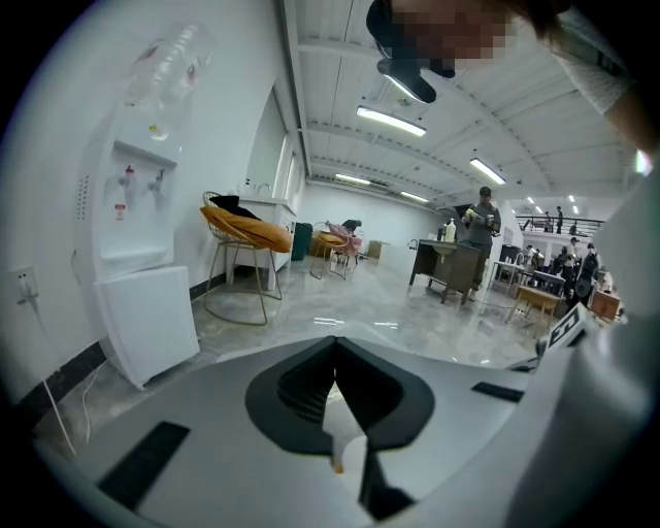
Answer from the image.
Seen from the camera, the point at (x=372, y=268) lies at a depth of 336 cm.
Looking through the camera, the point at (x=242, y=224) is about 71 cm away.
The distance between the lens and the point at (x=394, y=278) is 269 cm.
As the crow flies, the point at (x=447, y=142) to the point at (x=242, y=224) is 382 cm.
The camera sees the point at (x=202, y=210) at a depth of 65 cm.
